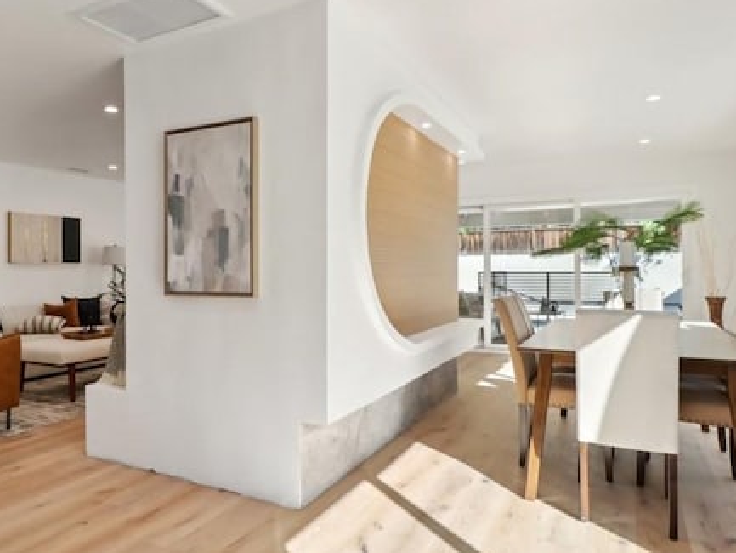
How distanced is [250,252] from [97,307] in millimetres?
4514

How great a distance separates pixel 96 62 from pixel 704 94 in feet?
14.7

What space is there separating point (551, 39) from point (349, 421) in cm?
253

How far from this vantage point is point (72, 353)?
4.74 m

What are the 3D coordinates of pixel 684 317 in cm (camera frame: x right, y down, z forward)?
(375, 48, 688)

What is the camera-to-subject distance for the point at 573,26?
3.10m

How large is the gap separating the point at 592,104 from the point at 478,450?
2.99 metres

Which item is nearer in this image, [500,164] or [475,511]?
[475,511]

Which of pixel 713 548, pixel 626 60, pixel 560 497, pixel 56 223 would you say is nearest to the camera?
pixel 713 548

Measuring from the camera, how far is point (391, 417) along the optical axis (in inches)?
151

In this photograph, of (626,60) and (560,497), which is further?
(626,60)

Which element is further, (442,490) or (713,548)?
(442,490)

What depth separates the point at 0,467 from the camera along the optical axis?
3145 millimetres

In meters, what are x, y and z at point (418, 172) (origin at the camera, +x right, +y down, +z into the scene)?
(0.39, -0.83, 4.39)

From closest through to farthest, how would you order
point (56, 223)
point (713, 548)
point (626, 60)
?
1. point (713, 548)
2. point (626, 60)
3. point (56, 223)

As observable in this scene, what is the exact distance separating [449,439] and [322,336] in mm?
1622

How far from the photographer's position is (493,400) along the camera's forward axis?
196 inches

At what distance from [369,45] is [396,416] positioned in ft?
8.06

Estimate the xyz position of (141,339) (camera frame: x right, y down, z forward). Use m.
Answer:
(-1.37, 0.38, 3.17)

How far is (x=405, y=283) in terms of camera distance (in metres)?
4.06

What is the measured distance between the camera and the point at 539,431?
2916mm

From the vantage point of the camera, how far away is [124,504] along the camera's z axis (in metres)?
2.69

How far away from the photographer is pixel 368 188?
11.3ft
